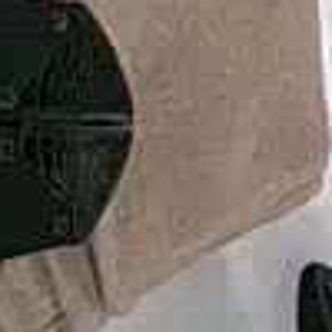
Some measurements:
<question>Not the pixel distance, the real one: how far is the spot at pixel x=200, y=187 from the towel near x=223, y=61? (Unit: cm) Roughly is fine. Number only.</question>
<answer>6</answer>
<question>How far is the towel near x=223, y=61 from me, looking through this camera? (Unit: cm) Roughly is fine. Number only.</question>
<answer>31</answer>
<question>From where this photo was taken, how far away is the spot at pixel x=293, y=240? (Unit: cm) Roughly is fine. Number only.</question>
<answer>45</answer>
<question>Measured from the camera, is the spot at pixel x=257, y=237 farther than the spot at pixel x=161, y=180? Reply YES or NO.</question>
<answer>YES</answer>
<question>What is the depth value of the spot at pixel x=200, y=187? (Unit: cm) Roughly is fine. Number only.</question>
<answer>32</answer>
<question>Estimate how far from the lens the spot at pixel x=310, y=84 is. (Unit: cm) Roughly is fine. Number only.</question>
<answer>34</answer>
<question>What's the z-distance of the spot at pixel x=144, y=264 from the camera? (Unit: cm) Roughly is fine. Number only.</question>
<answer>32</answer>
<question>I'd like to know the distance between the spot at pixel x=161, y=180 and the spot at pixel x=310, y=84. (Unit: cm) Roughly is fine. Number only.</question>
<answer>9</answer>
